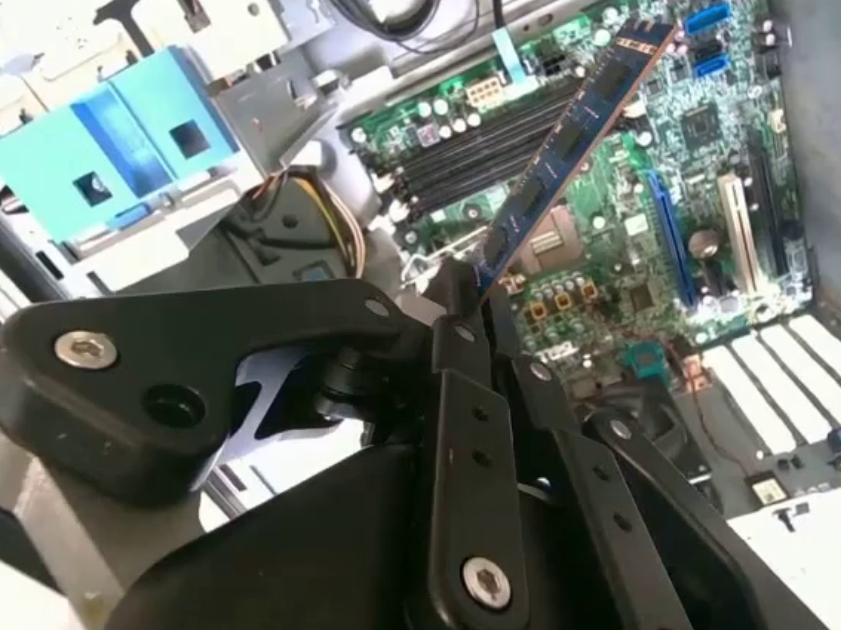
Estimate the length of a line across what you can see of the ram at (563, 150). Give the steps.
True size ≈ 7.1 cm
Edge pixels: (479, 274), (651, 23)
Apparent size = √((651 − 479)² + (274 − 23)²) = 304 px
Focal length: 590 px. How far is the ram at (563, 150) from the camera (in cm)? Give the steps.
Depth = focal length × true size ÷ apparent size = 590 × 7.1 ÷ 304 = 13.8 cm
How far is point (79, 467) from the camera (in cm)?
6.5
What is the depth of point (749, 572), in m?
0.09
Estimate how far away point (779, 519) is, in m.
0.29
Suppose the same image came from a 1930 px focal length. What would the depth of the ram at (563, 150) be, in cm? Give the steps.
Depth = focal length × true size ÷ apparent size = 1930 × 7.1 ÷ 304 = 45.1 cm
